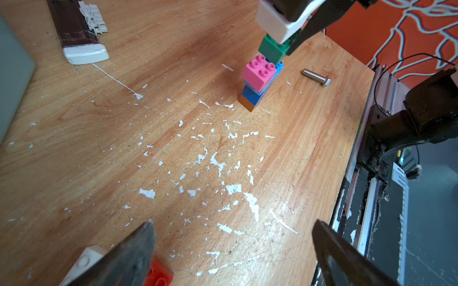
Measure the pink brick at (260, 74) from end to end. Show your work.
Real size: about 3.4 cm
Edge pixels: (248, 63), (269, 81)
Size in pixels = sqrt((269 - 248)^2 + (81 - 63)^2) = 28 px
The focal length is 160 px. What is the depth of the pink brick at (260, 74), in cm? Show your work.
Depth = focal length * real size / size in pixels = 160 * 3.4 / 28 = 19.4 cm
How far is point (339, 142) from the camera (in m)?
0.326
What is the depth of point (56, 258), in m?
0.156
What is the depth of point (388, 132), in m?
0.322
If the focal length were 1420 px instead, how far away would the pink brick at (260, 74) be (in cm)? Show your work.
Depth = focal length * real size / size in pixels = 1420 * 3.4 / 28 = 172.4 cm
